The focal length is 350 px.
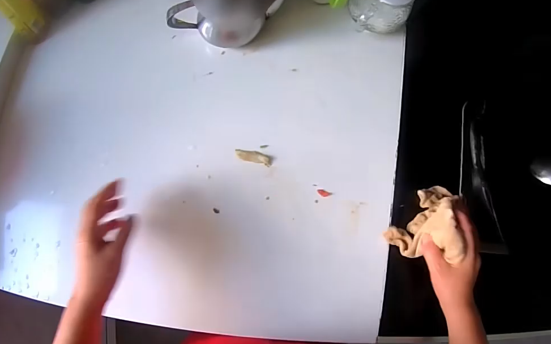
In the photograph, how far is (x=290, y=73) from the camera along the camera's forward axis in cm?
50.2

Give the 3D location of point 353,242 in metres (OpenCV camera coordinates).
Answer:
(0.107, 0.097, 0.464)

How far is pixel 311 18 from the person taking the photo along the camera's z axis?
1.707 feet

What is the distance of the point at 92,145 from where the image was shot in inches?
18.64

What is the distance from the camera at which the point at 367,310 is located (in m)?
0.444

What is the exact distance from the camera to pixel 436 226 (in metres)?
0.416

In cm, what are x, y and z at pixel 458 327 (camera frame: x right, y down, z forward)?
(22.7, 19.5, 36.2)

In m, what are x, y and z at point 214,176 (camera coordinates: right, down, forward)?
(-0.084, 0.005, 0.472)

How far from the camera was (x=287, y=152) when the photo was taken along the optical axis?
1.588 feet

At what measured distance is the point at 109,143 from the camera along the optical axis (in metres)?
0.472

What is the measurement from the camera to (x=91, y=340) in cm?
31.4

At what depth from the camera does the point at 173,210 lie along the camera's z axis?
46.0 cm
